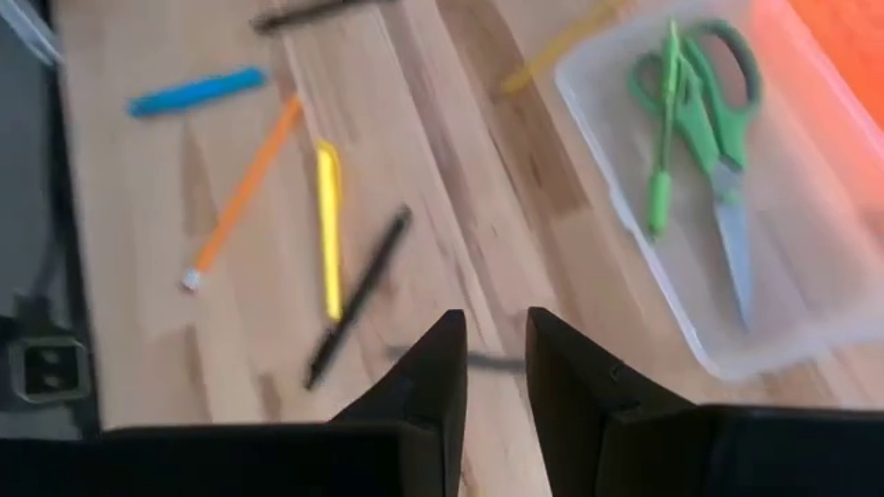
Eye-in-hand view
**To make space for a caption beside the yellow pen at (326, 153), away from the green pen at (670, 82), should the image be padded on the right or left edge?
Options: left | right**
left

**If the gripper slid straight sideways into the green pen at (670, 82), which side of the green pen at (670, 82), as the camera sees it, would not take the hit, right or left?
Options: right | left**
right

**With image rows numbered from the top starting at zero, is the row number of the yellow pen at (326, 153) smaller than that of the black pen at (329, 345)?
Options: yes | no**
yes

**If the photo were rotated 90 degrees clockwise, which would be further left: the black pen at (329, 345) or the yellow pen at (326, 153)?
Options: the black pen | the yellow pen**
the black pen

